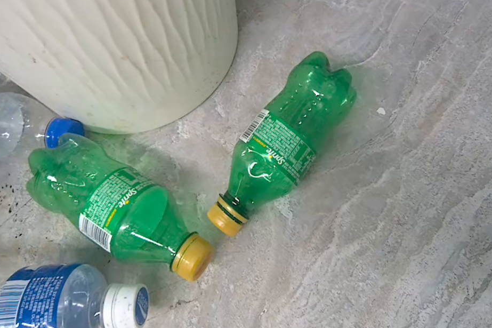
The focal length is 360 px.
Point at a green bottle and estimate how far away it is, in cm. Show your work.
Position in the image: (282, 139)
Opposite edges: (218, 227), (338, 69)
Apparent span = √((338 − 218)² + (227 − 69)²) = 198 px
True span ≈ 15.5 cm
Depth = focal length × true span / apparent span = 360 × 15.5 / 198 = 28.2 cm
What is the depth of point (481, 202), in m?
0.322
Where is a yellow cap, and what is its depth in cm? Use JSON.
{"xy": [193, 257], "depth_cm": 26.2}
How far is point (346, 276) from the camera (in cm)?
29.9
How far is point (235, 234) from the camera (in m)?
0.313
